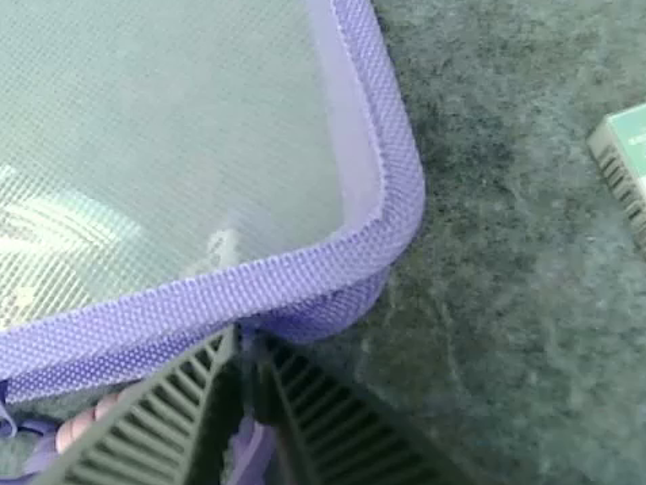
I want the one farther from the camera, point (394, 454) or point (141, 30).
Point (141, 30) is further.

In terms of distance to the camera, which is greater: point (424, 18) or point (94, 373)?
That's point (424, 18).

Could you estimate how far point (570, 481) is from the camera?
14.2 cm or so.

Depth of point (638, 229) from the viewer?
Point (638, 229) sits about 15.6 cm away.

From this vantage point, how far off is point (103, 35)?
Maybe 18.6 cm.

